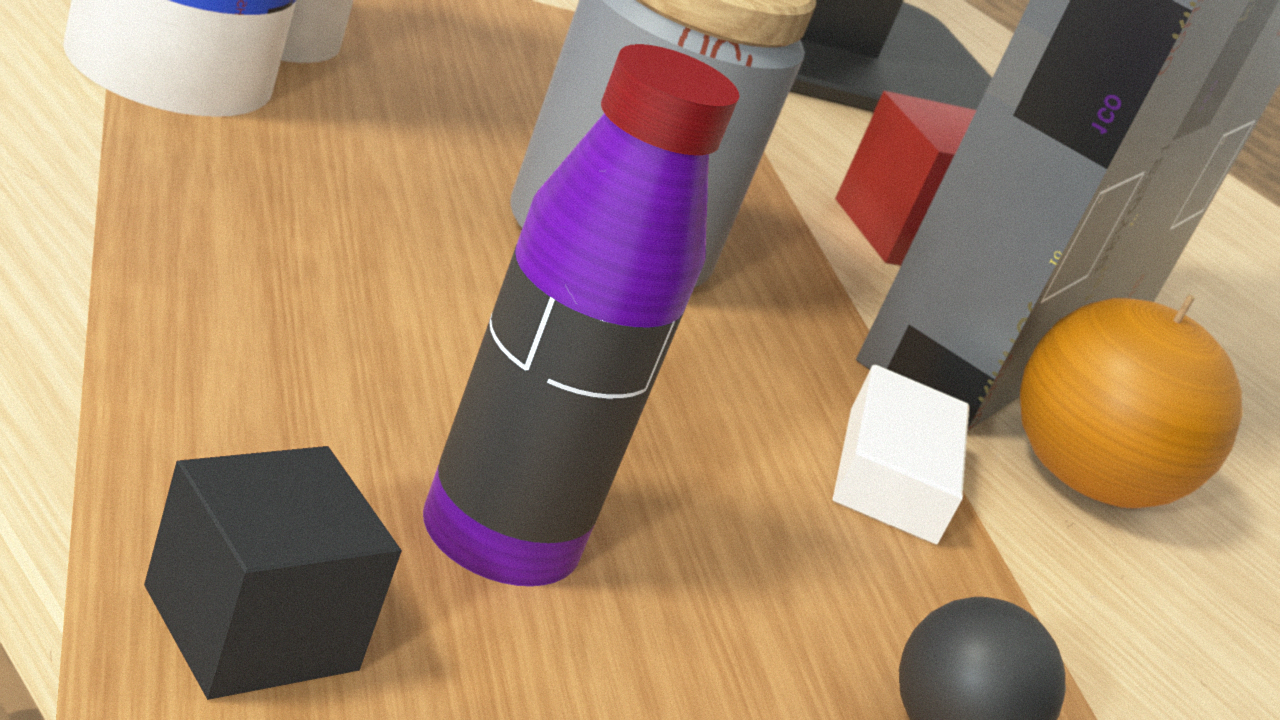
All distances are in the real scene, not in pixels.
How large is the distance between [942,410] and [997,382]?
0.041 meters

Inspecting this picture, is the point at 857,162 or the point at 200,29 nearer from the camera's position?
the point at 200,29

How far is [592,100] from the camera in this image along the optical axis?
57.8cm

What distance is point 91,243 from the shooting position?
519 mm

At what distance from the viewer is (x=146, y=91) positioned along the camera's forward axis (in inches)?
23.72

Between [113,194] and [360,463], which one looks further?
[113,194]

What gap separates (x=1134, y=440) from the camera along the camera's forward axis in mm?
563

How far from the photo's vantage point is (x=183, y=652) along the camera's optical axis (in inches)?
15.25

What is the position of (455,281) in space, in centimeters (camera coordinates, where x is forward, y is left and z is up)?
(57.6, 6.2, 2.6)

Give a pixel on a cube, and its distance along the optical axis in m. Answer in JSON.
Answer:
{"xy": [269, 569], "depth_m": 0.365}

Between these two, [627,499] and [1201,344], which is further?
[1201,344]

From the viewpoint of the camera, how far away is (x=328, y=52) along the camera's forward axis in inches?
27.11

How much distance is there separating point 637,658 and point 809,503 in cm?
11.1

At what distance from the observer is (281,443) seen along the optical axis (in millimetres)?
468

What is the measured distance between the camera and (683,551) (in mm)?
490

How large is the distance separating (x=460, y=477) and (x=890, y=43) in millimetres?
570

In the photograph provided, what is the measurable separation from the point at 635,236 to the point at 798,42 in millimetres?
215

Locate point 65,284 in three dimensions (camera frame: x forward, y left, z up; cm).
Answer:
(49.7, 16.6, 2.2)
